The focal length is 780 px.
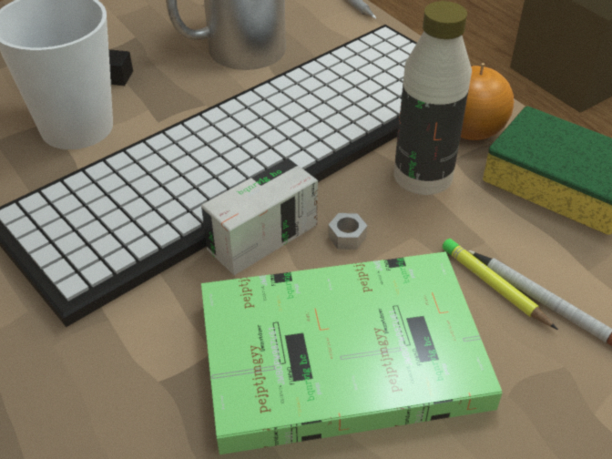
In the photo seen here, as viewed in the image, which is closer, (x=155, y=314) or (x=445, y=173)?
(x=155, y=314)

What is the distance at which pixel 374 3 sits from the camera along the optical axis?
259.4 cm

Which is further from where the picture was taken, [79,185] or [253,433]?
[79,185]

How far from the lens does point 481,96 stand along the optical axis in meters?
0.65

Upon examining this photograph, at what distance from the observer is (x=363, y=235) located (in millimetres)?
596

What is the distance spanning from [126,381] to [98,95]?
25.8 cm

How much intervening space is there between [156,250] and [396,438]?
22.0cm

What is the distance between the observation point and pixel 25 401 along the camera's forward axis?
503mm

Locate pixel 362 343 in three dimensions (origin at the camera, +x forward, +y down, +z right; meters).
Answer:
(0.508, 0.074, 0.036)

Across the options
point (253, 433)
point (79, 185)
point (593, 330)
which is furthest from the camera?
point (79, 185)

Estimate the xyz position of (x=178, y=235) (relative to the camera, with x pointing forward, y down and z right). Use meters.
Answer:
(0.582, 0.004, -0.095)

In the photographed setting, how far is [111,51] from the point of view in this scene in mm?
742

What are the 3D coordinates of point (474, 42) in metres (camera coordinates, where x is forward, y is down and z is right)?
(2.426, -0.584, 0.527)

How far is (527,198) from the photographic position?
630mm

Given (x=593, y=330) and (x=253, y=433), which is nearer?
(x=253, y=433)

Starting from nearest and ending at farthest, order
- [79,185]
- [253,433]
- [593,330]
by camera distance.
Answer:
[253,433]
[593,330]
[79,185]

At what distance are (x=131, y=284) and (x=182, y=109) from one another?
217mm

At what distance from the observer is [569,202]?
607mm

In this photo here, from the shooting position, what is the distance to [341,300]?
1.752 feet

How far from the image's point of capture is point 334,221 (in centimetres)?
59.7

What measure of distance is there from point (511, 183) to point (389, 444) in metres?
0.26

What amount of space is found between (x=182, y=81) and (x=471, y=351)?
40.0cm

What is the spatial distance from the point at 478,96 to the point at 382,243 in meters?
0.15
